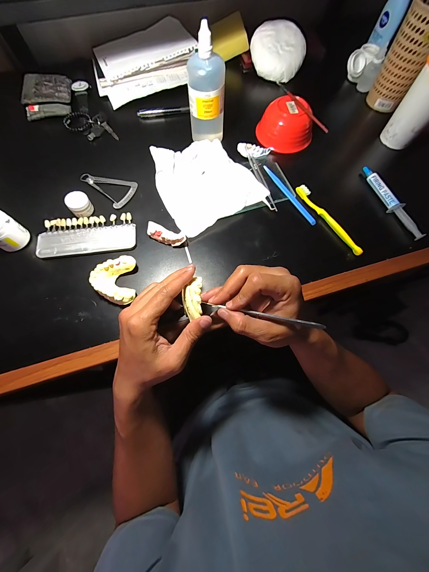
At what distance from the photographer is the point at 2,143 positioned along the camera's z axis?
1.977 feet

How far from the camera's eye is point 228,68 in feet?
1.730

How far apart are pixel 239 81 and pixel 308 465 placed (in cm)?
76.9

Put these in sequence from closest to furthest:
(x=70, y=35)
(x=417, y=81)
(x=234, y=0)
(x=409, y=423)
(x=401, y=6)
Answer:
(x=409, y=423) → (x=417, y=81) → (x=401, y=6) → (x=70, y=35) → (x=234, y=0)

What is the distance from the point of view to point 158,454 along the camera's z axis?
0.974 ft

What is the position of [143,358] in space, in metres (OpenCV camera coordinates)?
(-0.075, 0.076, 0.233)

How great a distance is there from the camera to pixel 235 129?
584 mm

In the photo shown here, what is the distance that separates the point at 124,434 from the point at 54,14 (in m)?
0.809

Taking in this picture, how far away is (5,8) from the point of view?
0.436 m

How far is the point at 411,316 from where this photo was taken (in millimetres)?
1058

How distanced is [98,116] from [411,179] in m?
0.778

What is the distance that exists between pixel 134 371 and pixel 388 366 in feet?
4.393

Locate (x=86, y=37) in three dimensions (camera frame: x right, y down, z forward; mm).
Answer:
(-295, -571, 509)

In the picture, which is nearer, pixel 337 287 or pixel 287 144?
pixel 337 287

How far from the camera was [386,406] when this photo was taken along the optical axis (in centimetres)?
33.3

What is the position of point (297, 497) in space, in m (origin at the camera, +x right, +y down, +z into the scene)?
(0.092, 0.234, 0.245)

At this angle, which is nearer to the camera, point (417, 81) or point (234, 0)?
point (417, 81)

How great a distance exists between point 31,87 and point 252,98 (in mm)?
470

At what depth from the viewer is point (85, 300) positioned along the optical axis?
0.319 meters

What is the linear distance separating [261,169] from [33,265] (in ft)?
1.326

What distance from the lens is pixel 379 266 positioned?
347mm

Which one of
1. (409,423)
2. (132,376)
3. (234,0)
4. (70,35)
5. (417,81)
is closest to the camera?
(132,376)
